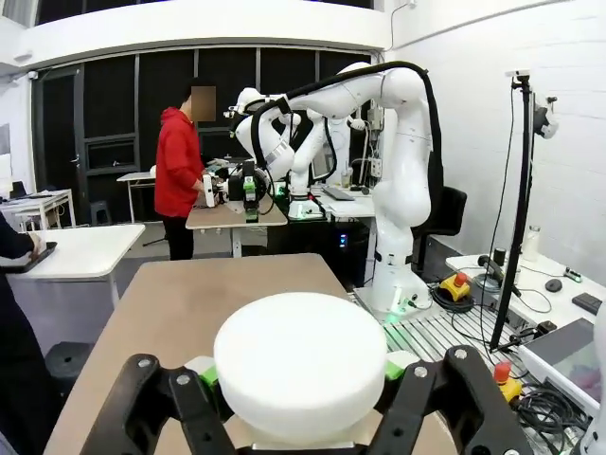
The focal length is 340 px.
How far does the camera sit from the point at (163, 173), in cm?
around 211 cm
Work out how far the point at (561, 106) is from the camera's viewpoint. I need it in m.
around 1.96 m
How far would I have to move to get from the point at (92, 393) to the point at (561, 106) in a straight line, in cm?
around 305 cm
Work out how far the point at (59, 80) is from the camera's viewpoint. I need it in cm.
around 380 cm
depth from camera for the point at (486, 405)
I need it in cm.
around 8 cm
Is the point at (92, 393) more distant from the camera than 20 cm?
yes
